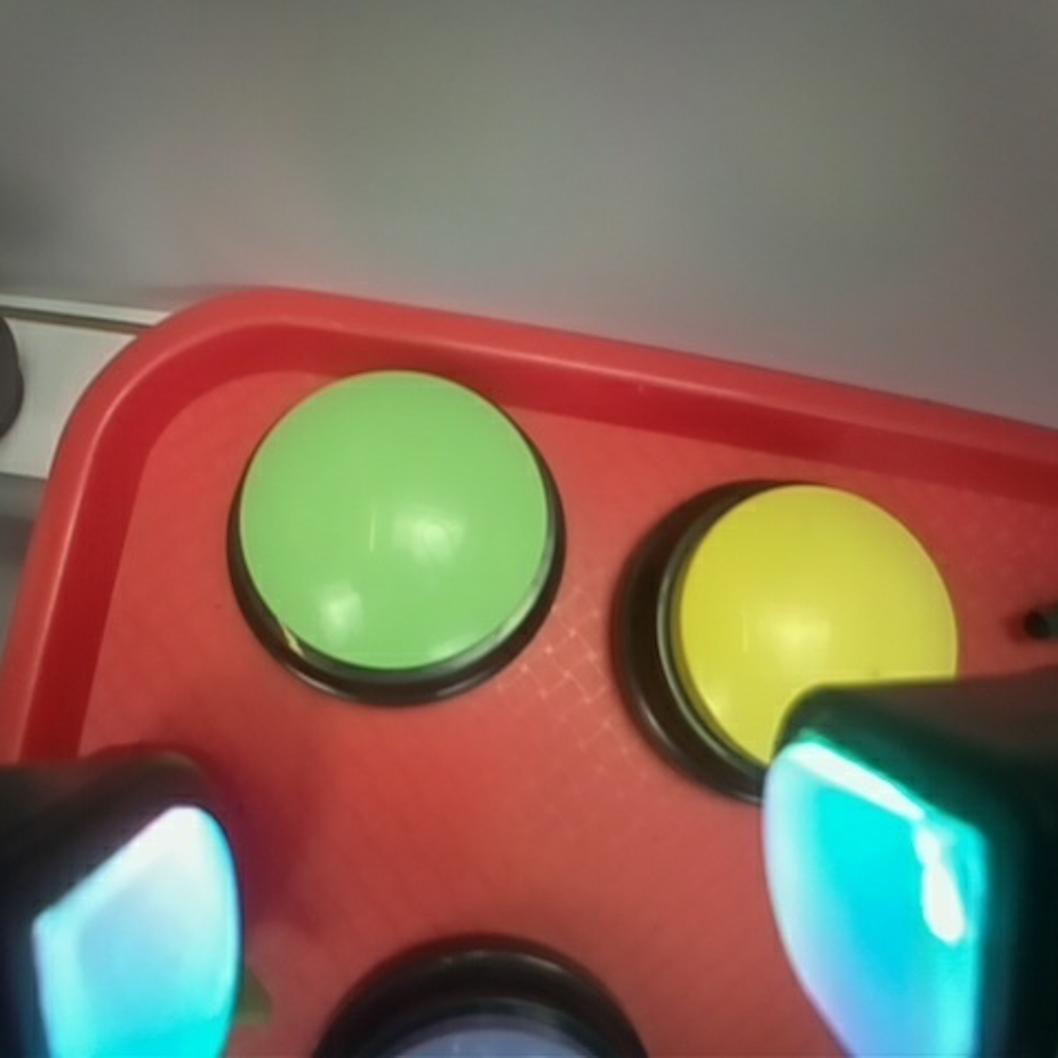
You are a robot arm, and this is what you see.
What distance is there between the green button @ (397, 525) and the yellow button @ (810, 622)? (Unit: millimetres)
97 mm
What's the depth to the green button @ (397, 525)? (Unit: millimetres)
162 mm
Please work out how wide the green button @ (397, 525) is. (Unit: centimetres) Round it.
8 cm
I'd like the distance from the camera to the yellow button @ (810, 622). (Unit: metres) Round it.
0.17 m
